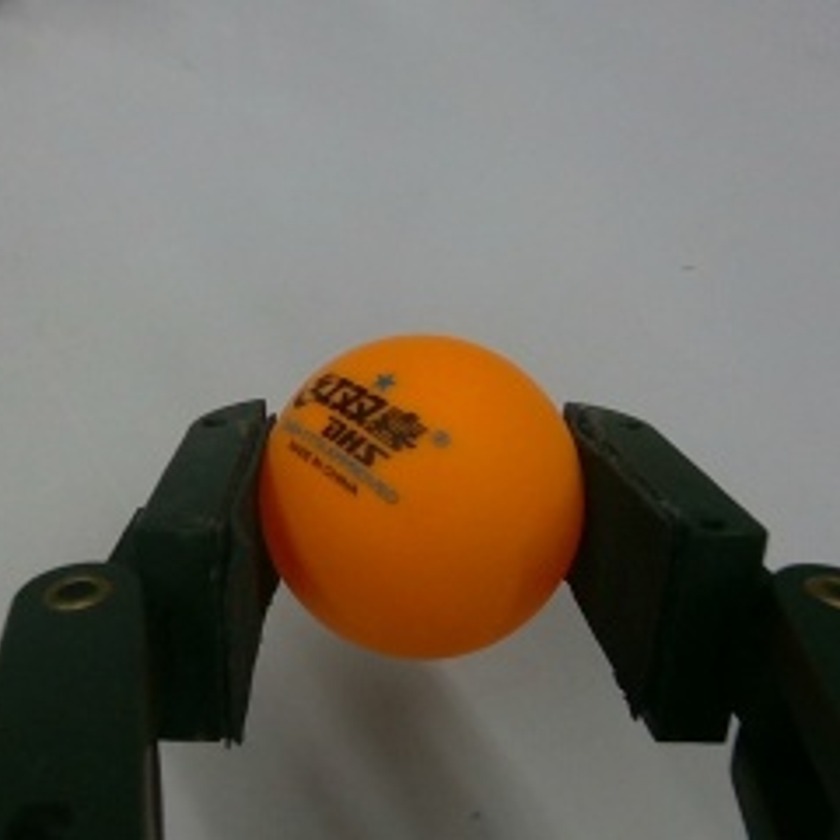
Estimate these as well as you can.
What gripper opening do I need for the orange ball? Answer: Around 32 millimeters, I'd say.
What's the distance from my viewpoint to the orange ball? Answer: Somewhere near 65 millimeters.
